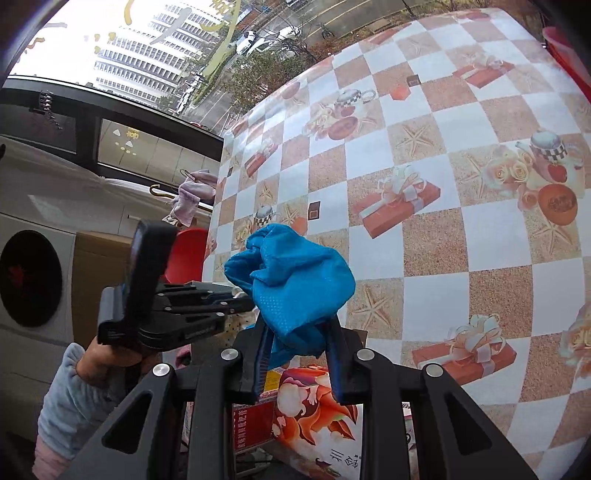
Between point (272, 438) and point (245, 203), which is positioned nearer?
point (272, 438)

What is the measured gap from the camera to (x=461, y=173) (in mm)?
177

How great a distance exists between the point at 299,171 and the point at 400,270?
22.2 centimetres

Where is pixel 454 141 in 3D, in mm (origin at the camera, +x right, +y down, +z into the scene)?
(170, -121, 182)

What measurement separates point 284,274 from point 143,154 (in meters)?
1.49

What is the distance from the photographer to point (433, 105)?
200mm

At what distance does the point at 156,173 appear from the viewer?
1.31 m

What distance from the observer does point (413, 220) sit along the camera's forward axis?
211 millimetres

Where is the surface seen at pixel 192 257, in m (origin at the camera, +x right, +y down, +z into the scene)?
(-0.463, 0.018, 0.925)

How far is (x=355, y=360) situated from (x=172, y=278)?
0.95 meters

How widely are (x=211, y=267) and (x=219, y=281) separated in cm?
5.9

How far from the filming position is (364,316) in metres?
0.23

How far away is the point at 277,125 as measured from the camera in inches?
16.31

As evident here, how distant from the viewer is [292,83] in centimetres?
39.9

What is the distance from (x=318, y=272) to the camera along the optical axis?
103 millimetres

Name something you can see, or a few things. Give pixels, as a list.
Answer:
- bunched blue mesh cloth (292, 284)

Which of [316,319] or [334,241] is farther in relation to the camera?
[334,241]
